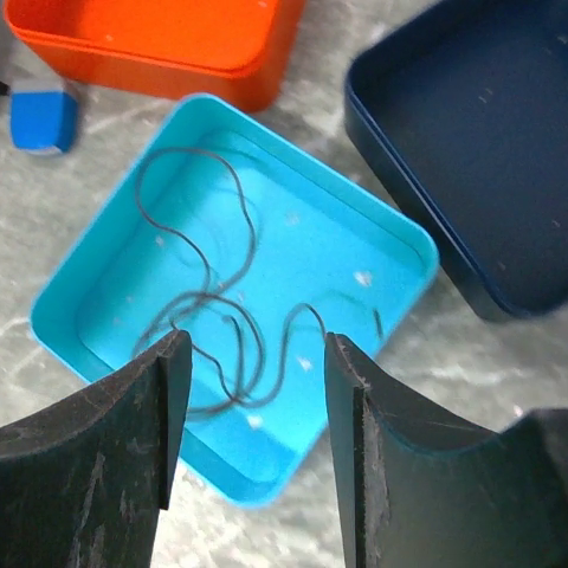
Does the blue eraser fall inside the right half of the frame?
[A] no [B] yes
A
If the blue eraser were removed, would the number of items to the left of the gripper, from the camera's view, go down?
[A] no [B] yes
B
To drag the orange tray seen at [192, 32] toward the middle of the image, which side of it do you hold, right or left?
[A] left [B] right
B
